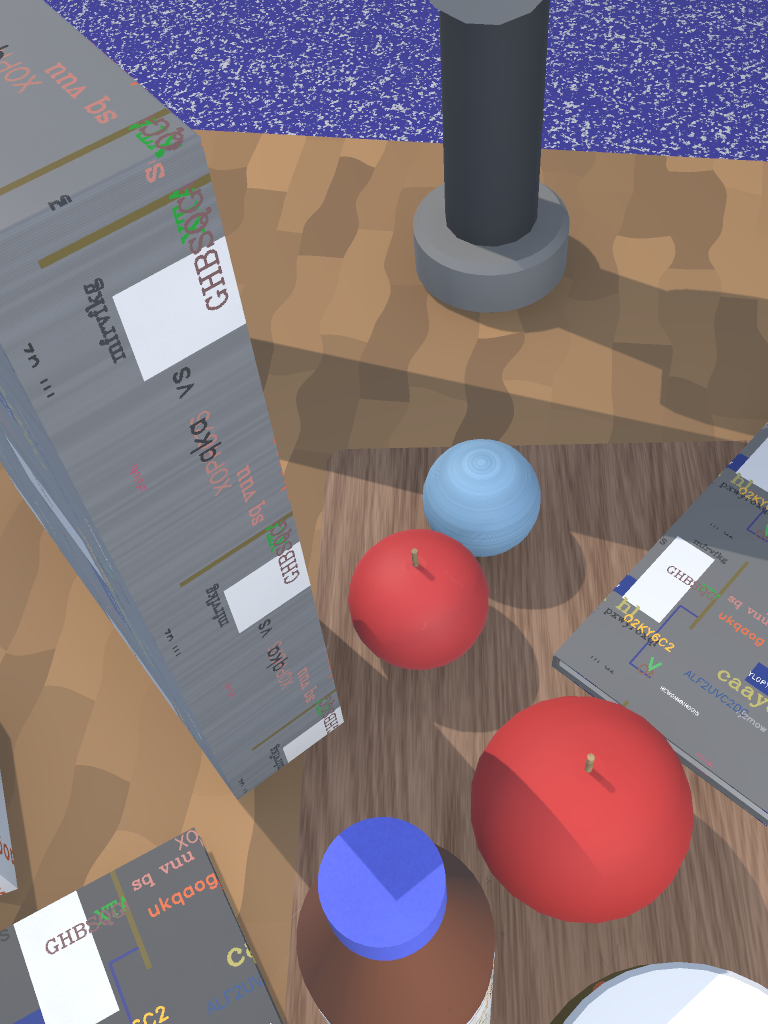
[INFO] sensor-to-bottle at pixel <396, 931> distance: 242 millimetres
[INFO] depth at the point at <618, 708>: 383 millimetres
[INFO] sensor-to-ball at pixel <482, 496> distance: 456 millimetres
